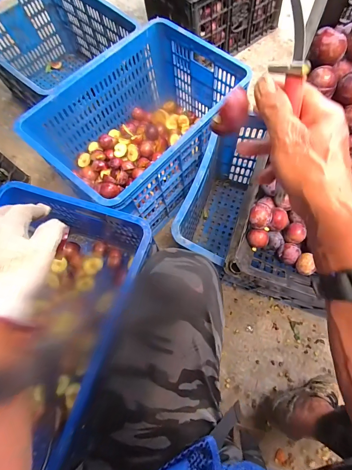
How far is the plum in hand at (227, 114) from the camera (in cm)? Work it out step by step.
Edge pixels: (244, 90), (218, 135)
True size ~ 5.6 cm
Apparent size = sqrt((244 - 218)**2 + (135 - 90)**2) = 52 px
Focal length ~ 260 px
Depth = focal length * true size / apparent size = 260 * 5.6 / 52 = 28.0 cm
